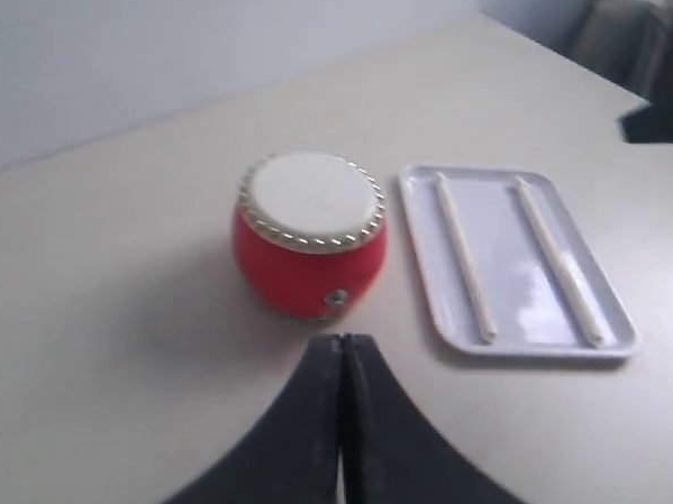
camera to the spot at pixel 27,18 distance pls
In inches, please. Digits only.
19.4
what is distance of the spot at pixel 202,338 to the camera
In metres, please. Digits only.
0.475
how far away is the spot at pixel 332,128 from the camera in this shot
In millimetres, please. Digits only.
713
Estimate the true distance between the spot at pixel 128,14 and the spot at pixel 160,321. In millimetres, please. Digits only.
314
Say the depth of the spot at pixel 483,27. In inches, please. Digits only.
39.0
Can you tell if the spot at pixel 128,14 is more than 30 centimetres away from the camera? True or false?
True
